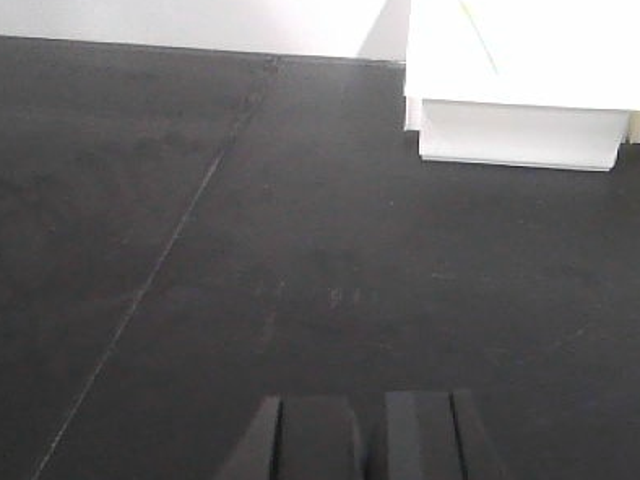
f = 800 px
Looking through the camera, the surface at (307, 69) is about 69.0 centimetres away.
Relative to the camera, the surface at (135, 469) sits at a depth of 31.0 centimetres.
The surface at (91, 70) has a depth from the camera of 68.0 centimetres.
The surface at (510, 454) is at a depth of 31.5 centimetres.
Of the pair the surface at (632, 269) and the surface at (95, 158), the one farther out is the surface at (95, 158).
